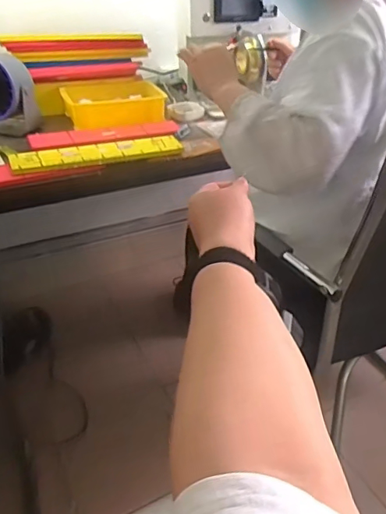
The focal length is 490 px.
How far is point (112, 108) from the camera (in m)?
1.22
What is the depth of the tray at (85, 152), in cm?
103.0
